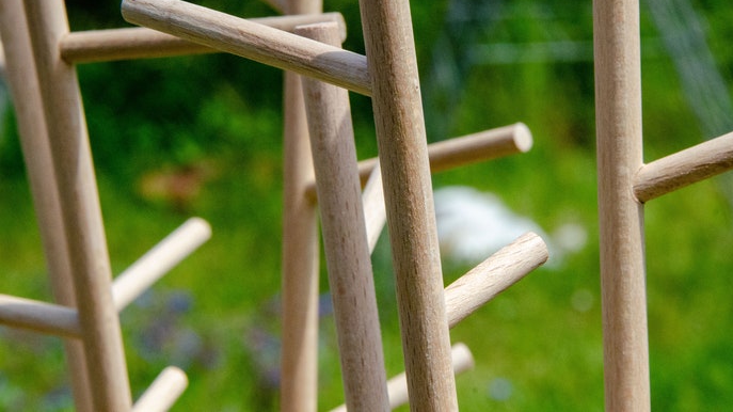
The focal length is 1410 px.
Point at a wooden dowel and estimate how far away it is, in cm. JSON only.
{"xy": [157, 41], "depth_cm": 54.1}
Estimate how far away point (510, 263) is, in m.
0.484
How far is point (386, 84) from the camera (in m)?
0.451
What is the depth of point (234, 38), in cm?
46.3
